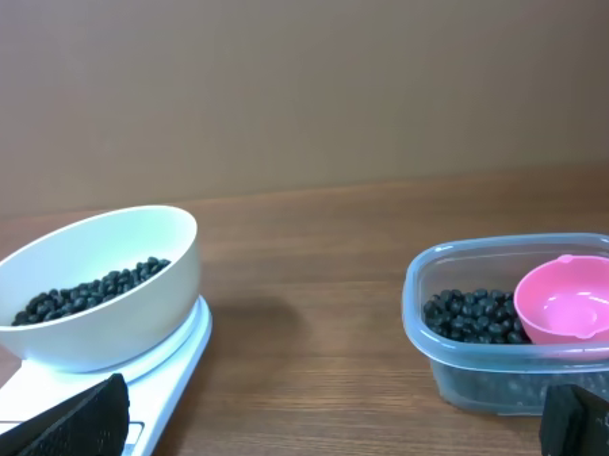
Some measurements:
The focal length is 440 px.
the scoop distance from fingertips:
259 millimeters
the scale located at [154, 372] lateral offset from the jaws:
left: 142 millimeters
the scale depth along approach from the jaw tips:
185 millimeters
